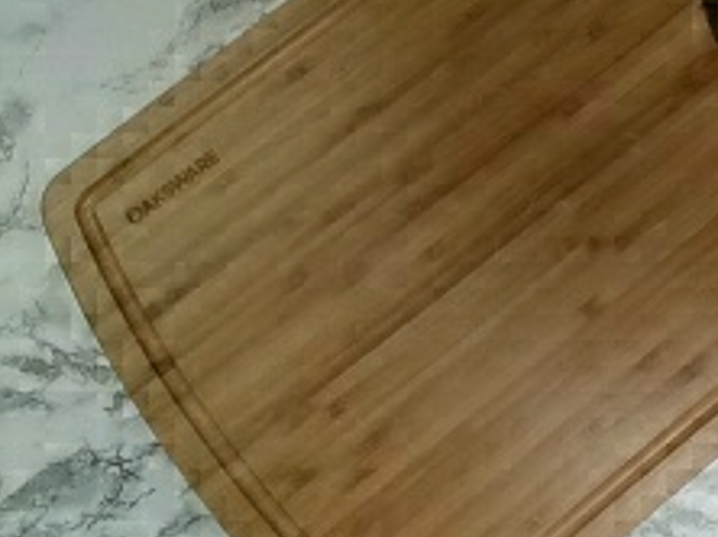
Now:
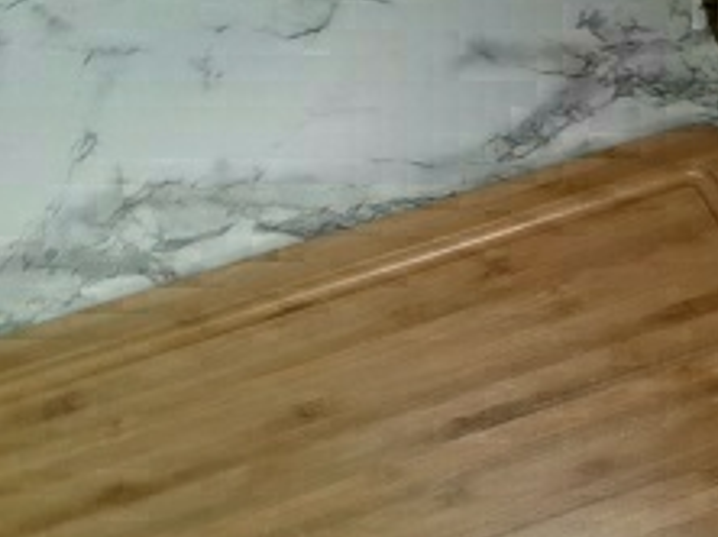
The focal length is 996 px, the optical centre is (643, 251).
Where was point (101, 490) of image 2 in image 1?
[352, 113]
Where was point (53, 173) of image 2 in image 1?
out of view
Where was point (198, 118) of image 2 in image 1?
out of view
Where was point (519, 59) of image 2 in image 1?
out of view
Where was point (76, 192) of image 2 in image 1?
out of view
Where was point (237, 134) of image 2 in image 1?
out of view
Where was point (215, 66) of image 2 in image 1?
out of view
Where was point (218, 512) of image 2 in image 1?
[440, 98]
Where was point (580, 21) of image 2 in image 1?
out of view
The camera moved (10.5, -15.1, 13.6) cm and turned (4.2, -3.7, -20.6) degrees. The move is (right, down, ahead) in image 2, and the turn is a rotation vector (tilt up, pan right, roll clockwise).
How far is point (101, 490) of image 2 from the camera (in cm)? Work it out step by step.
Same point in image 1: (352, 113)
Lens distortion: small
With the camera's turn undone = (352, 113) rotated by (-4.2, 3.7, 20.6) degrees = (474, 107)
Shift in y = 107 − 490 = -383 px
Pixels from centre = 107 − 251 = -144 px
Depth = (focal length × move down − pixels from centre × move ahead) ÷ shift = (996 × (-15.1) − (-144) × 13.6) ÷ (-383) = (-15039.6 − (-1958.4)) ÷ (-383) = -13081.2 ÷ (-383) = 34.2 cm
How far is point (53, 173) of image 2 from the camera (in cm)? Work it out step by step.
Same point in image 1: out of view, so can't triangulate
Estimated depth ≈ 39.3 cm
